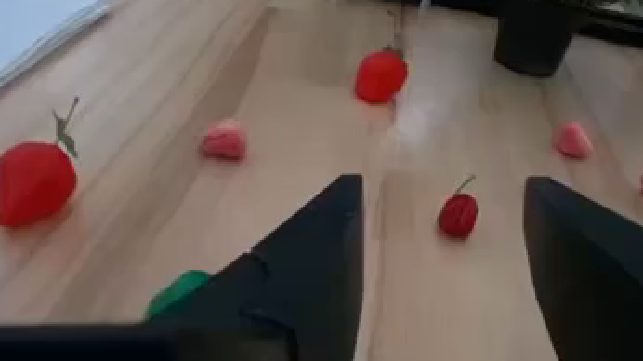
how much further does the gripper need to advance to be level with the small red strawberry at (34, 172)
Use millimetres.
166 millimetres
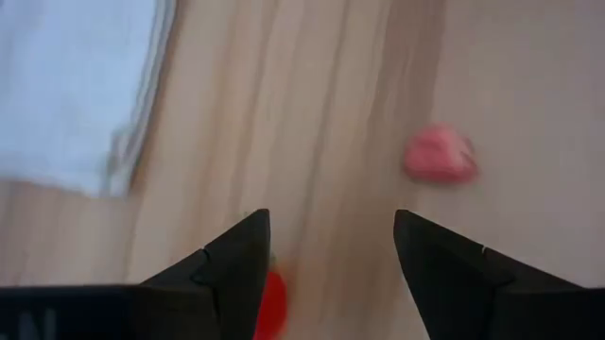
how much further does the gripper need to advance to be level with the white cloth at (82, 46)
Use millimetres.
107 millimetres
